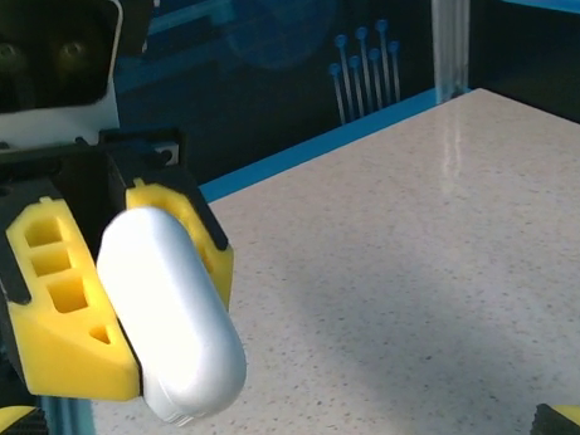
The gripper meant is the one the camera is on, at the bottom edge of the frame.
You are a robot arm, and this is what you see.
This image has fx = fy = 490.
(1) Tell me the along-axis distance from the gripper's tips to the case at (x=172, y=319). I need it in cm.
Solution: It's 3.2cm.
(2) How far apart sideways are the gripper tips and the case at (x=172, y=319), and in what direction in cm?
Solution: It's 2.8cm left.
